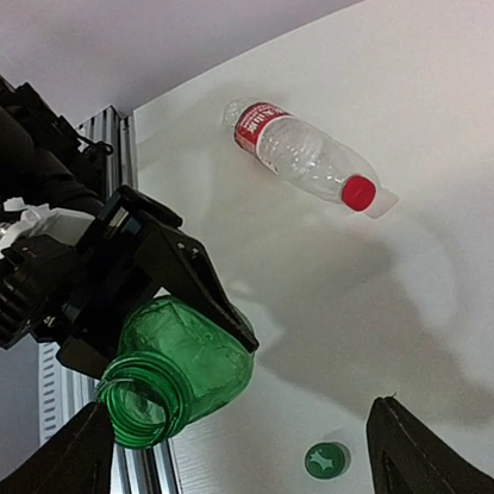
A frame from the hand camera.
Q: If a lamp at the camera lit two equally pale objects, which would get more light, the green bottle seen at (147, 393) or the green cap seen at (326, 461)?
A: The green bottle
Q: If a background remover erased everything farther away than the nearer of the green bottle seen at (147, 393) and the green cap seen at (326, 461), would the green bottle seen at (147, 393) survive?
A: Yes
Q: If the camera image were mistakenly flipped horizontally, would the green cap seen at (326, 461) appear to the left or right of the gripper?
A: Left
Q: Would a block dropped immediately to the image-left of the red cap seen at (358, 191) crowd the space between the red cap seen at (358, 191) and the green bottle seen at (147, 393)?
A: Yes
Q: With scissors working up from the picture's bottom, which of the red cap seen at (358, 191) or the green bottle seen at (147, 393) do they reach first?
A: The green bottle
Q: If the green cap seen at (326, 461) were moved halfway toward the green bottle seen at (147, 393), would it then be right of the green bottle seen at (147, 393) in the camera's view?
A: Yes
